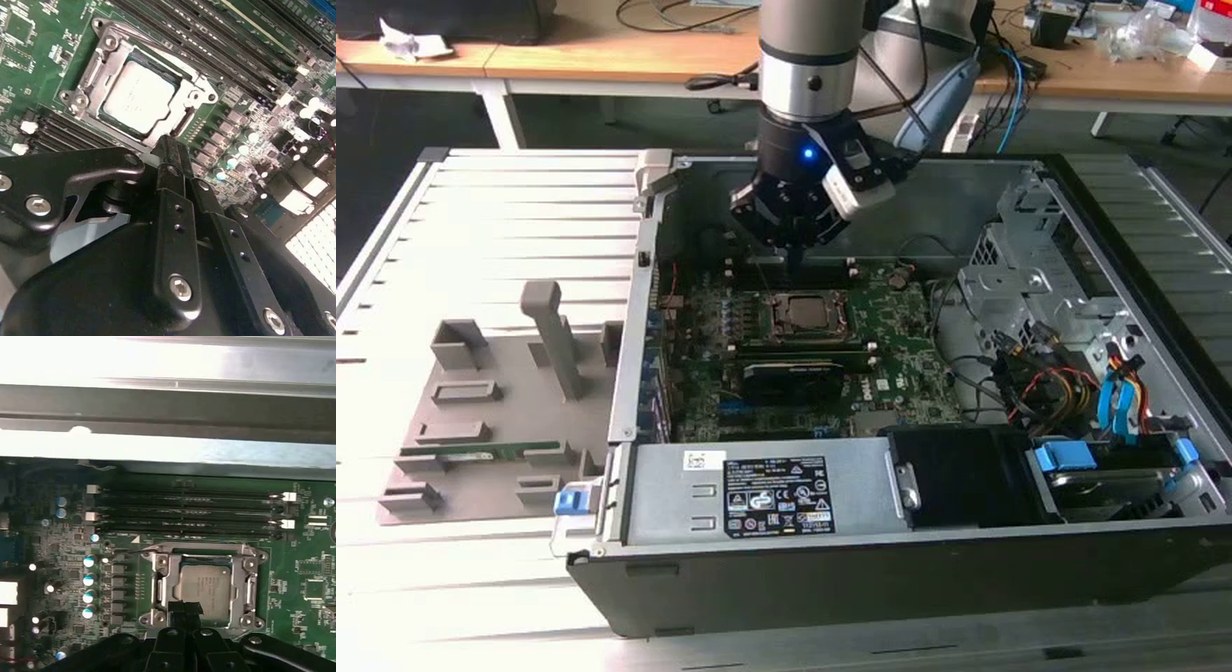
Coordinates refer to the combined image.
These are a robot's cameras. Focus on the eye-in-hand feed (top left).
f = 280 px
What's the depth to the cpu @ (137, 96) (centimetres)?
20.1 cm
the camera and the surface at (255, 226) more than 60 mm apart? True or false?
true
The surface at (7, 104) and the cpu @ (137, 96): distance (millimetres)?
101 mm
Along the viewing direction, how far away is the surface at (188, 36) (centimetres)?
19.0 cm
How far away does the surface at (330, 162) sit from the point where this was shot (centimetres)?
23.1 cm
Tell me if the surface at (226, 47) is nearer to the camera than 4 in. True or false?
false
